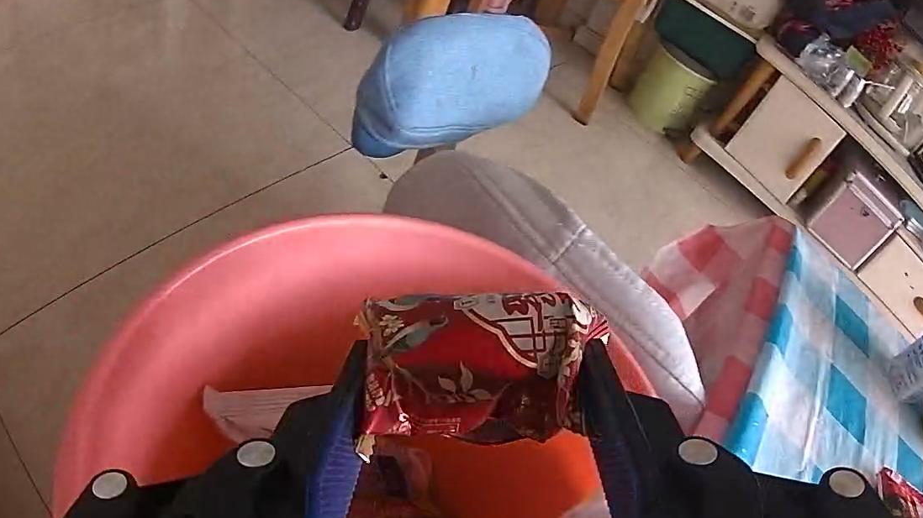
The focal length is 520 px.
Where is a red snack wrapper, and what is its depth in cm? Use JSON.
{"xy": [473, 365], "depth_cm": 10.3}
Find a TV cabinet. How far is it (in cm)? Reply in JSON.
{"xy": [858, 172], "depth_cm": 111.6}
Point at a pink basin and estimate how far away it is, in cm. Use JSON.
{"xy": [163, 340], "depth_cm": 15.2}
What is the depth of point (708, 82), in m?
1.361
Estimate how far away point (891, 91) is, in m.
1.032
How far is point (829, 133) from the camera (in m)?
1.152
